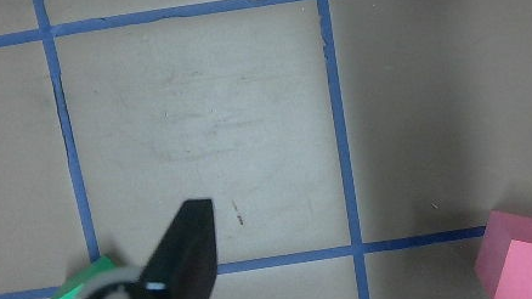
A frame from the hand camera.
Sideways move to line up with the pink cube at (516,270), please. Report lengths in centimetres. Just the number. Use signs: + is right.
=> 12.4
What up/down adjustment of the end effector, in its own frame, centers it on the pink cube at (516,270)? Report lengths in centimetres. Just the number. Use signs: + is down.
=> 18.5
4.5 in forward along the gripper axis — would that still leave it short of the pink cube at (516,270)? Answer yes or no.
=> yes
